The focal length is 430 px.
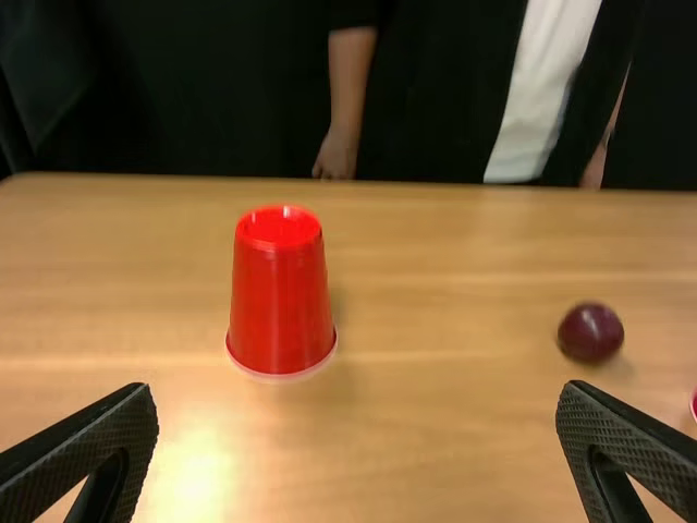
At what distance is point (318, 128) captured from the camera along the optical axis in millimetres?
666

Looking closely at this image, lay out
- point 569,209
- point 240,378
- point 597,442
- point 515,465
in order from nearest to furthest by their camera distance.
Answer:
point 597,442 → point 515,465 → point 240,378 → point 569,209

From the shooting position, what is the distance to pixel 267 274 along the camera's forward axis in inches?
11.60

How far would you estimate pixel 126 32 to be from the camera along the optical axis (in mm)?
565

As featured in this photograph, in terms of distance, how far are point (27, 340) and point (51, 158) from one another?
0.41 metres

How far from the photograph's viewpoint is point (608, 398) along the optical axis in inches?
2.90

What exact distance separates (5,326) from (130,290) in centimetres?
9.8

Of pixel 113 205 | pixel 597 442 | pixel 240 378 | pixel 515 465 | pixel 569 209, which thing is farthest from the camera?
pixel 569 209

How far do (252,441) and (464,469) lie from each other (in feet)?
0.47

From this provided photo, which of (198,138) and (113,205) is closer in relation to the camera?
(113,205)

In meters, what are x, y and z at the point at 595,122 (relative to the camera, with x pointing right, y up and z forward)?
(0.395, 0.223, 0.687)

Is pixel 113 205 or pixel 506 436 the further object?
pixel 113 205

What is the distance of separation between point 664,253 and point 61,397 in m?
0.67

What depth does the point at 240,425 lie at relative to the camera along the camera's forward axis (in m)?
0.30

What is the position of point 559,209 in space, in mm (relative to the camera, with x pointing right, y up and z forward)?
(306, 74, 627)

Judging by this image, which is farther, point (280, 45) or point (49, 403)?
point (280, 45)

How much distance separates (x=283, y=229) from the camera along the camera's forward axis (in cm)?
30.7

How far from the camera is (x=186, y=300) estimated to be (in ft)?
1.32

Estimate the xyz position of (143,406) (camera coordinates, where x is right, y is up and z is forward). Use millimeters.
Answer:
(-38, -27, 76)

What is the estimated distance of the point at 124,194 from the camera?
56.9 centimetres

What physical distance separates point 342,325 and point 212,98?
424 millimetres

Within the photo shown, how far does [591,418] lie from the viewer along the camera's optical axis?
7.1 cm

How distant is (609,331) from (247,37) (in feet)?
1.85
